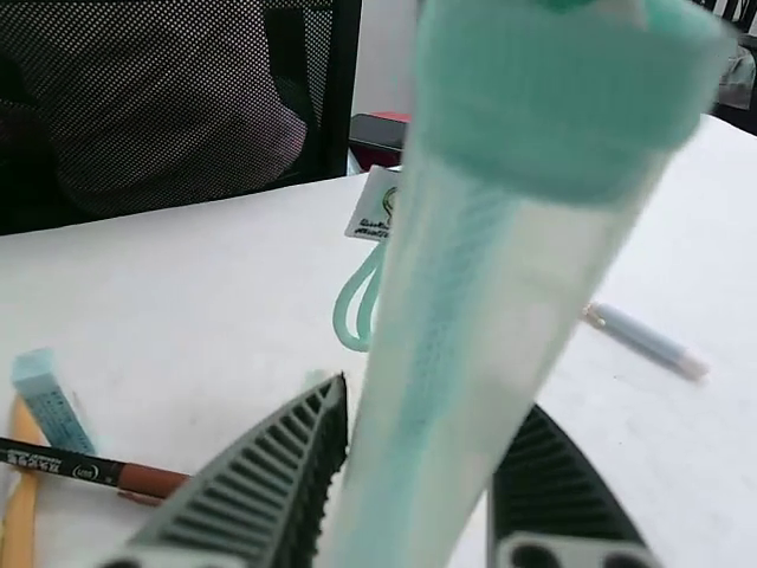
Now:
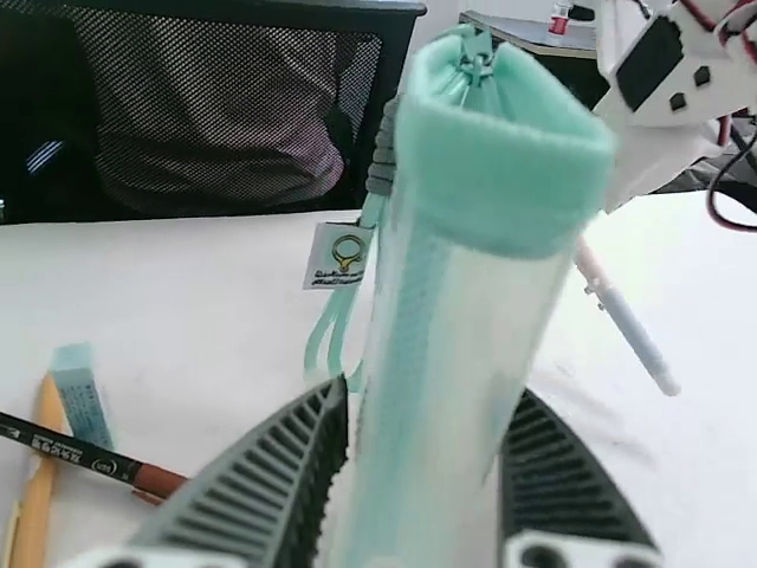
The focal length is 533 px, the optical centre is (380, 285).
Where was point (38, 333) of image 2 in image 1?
[6, 347]
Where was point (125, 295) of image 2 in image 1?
[92, 297]
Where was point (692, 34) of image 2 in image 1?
out of view
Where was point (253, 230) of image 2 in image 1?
[218, 212]
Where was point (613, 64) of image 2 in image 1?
out of view
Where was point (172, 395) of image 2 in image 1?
[149, 391]
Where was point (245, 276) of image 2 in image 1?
[213, 260]
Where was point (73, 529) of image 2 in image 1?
[61, 540]
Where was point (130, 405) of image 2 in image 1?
[107, 407]
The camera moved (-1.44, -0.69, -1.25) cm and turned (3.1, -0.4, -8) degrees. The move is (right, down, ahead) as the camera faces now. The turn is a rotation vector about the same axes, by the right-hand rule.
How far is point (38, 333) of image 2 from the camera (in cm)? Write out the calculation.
Same point in image 1: (6, 347)
Lens distortion: small
With the camera's turn undone = (6, 347) rotated by (-3.1, 0.4, 8) degrees = (3, 323)
Disparity in x = 3 - 38 = -35 px
Pixels from centre = 3 - 380 = -377 px
Depth = (focal length × move right - pixels from centre × move ahead) / disparity = (533 × (-1.44) - (-377) × (-1.25)) / (-35) = (-767.52 - 471.25) / (-35) = -1238.77 / (-35) = 35.4 cm
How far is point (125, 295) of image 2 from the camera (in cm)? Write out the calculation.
Same point in image 1: (92, 297)
Lens distortion: small
With the camera's turn undone = (92, 297) rotated by (-3.1, 0.4, 8) degrees = (96, 286)
Disparity in x = 96 - 125 = -29 px
Pixels from centre = 96 - 380 = -284 px
Depth = (focal length × move right - pixels from centre × move ahead) / disparity = (533 × (-1.44) - (-284) × (-1.25)) / (-29) = (-767.52 - 355) / (-29) = -1122.52 / (-29) = 38.7 cm
